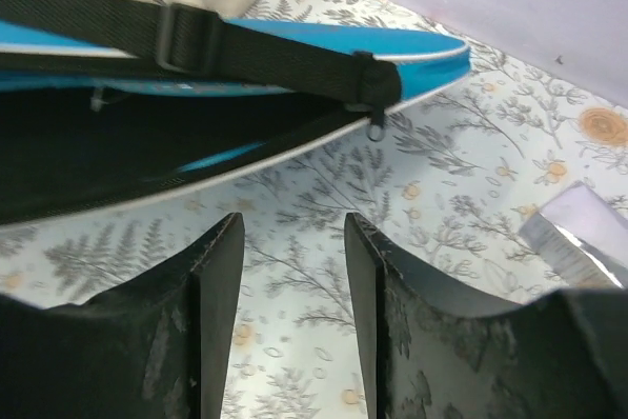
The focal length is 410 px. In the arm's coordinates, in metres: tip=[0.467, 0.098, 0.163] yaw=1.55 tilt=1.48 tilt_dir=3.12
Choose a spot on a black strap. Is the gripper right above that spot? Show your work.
Black strap: at (180, 39)
Where the gripper would land: (302, 329)
Offset right in the picture ≈ -0.036 m
Offset up in the picture ≈ 0.049 m
Picture right, in the arm's axes = (cos(yaw), sin(yaw)) = (cos(1.55), sin(1.55)) = (0.021, 1.000)
Picture up, in the arm's axes = (-sin(yaw), cos(yaw)) = (-1.000, 0.021)
Move = offset right × picture right + offset up × picture up = -0.036 × (0.021, 1.000) + 0.049 × (-1.000, 0.021) = (-0.050, -0.035) m
New position = tip + move = (0.467, 0.098) + (-0.050, -0.035) = (0.417, 0.063) m
Length of the move = √((-0.050)² + (-0.035)²) = 0.061 m
Lined up (within 0.02 m)? 0.061 ≥ 0.02, so no
